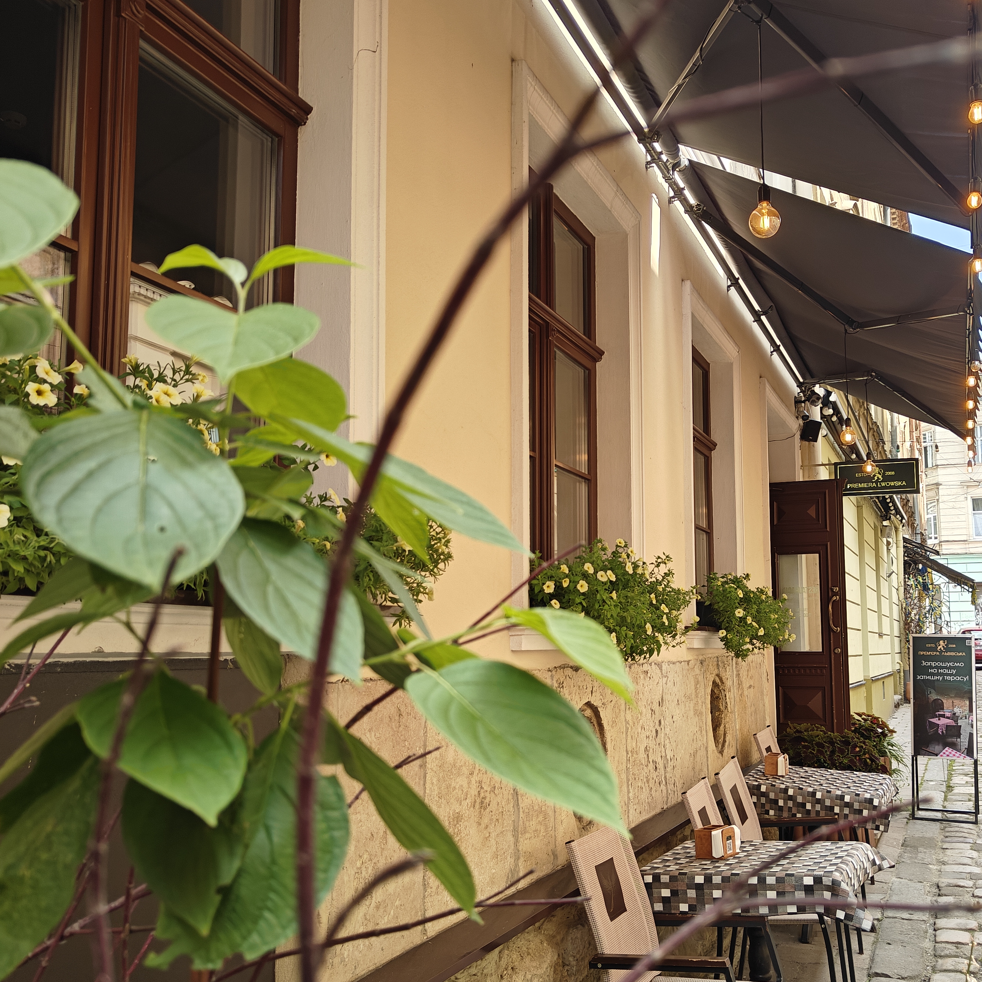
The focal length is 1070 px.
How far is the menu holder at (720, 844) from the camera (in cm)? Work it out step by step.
Endpoints: (694, 841), (740, 841)
True span ≈ 17.3 cm
Apparent span = 740 - 694 = 46 px
Distance from the camera = focal length × true span / apparent span = 1070 × 17.3 / 46 = 402.4 cm
